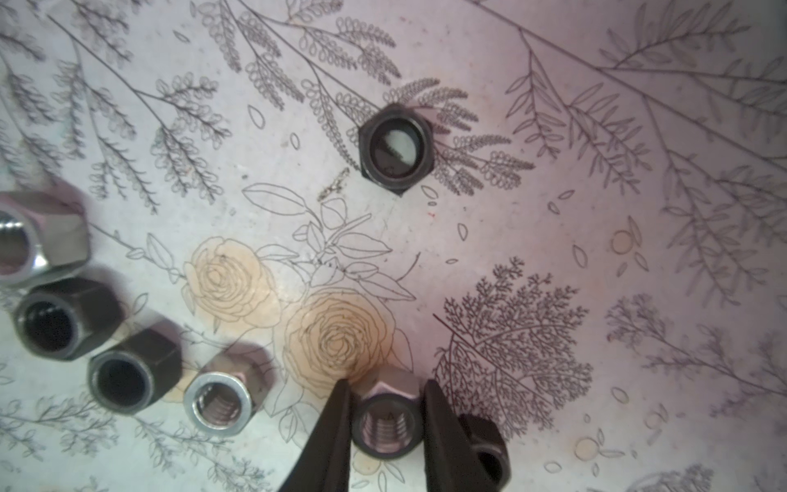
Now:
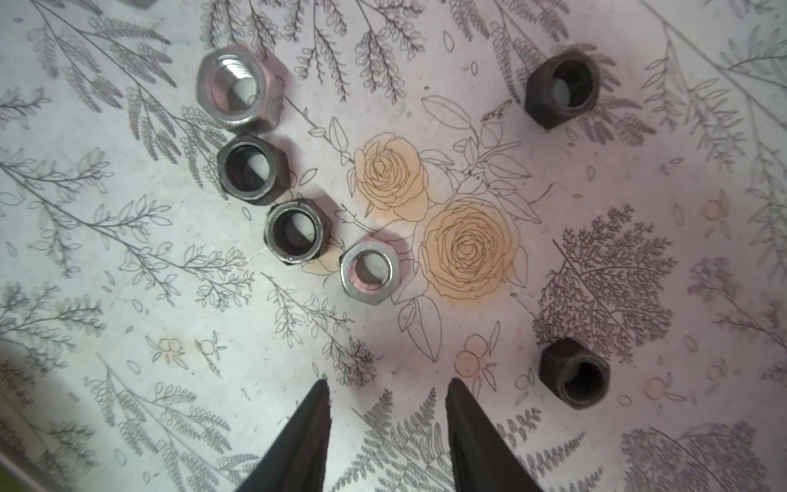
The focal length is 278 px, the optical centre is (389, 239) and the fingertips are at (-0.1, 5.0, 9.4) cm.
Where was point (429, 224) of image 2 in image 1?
[287, 326]
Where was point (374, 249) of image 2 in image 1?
[215, 381]
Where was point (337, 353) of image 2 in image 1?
[224, 475]
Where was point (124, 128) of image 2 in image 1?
out of view
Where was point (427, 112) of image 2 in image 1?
[253, 204]
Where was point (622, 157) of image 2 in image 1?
[498, 205]
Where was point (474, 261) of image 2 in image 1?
[348, 355]
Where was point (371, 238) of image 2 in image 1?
[223, 357]
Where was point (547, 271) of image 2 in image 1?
[434, 349]
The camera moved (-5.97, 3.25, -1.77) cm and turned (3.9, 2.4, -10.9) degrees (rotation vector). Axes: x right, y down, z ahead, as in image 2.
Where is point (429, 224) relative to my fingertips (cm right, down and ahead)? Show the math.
In image 1: (287, 326)
Lens distortion: small
Corrected for the turn = (287, 326) rotated by (-3.9, -2.4, 10.9) degrees = (254, 326)
Disparity in x = 254 - 429 = -175 px
Pixels from centre = 254 - 389 = -135 px
Depth = (focal length * move right - pixels from centre * move ahead) / disparity = (278 * (-5.97) - (-135) * (-1.77)) / (-175) = (-1659.66 - 238.95) / (-175) = -1898.61 / (-175) = 10.8 cm
Right of the camera = (x - centre x) * depth / focal length = (429 - 389) * 10.8 / 278 = 1.6 cm
Down from the camera = (y - centre y) * depth / focal length = (224 - 239) * 10.8 / 278 = -0.6 cm
Offset = (right, down, depth) - fingertips = (1.6, -0.6, 10.8) - (-0.1, 5.0, 9.4) = (1.7, -5.6, 1.4) cm
If I closed now, would that point be between the fingertips? no
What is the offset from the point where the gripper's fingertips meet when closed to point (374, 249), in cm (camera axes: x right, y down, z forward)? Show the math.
In image 1: (215, 381)
Lens distortion: small
Corrected for the turn = (215, 381) rotated by (-3.9, -2.4, 10.9) degrees = (164, 371)
Disparity in x = 164 - 374 = -210 px
Pixels from centre = 164 - 389 = -225 px
Depth = (focal length * move right - pixels from centre * move ahead) / disparity = (278 * (-5.97) - (-225) * (-1.77)) / (-210) = (-1659.66 - 398.25) / (-210) = -2057.91 / (-210) = 9.8 cm
Right of the camera = (x - centre x) * depth / focal length = (374 - 389) * 9.8 / 278 = -0.5 cm
Down from the camera = (y - centre y) * depth / focal length = (249 - 239) * 9.8 / 278 = 0.4 cm
Offset = (right, down, depth) - fingertips = (-0.5, 0.4, 9.8) - (-0.1, 5.0, 9.4) = (-0.4, -4.6, 0.4) cm
If I closed now, would that point be between the fingertips? no
